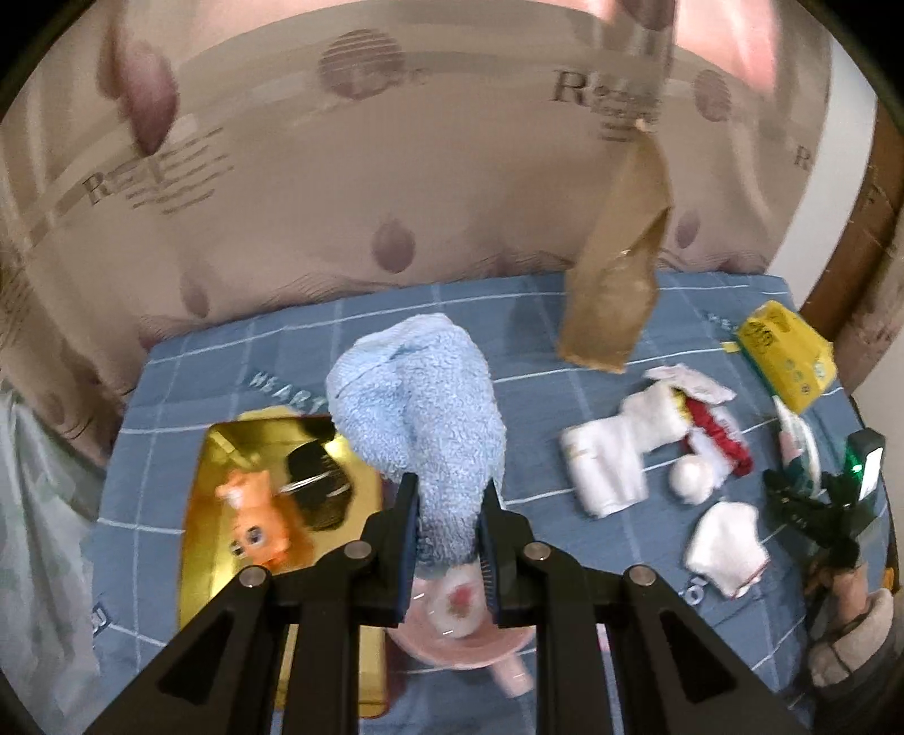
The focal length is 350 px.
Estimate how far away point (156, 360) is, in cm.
38.1
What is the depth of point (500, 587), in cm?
6.8
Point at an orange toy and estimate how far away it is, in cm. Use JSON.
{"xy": [259, 527], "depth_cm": 21.8}
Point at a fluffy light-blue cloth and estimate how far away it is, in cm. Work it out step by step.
Position in the image: (412, 401)
Endpoints: (380, 471), (495, 400)
Apparent size = sqrt((495 - 380)^2 + (471 - 400)^2) = 135 px
True size ≈ 5.3 cm
Distance = focal length * true size / apparent size = 350 * 5.3 / 135 = 13.7 cm
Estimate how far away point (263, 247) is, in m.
0.341
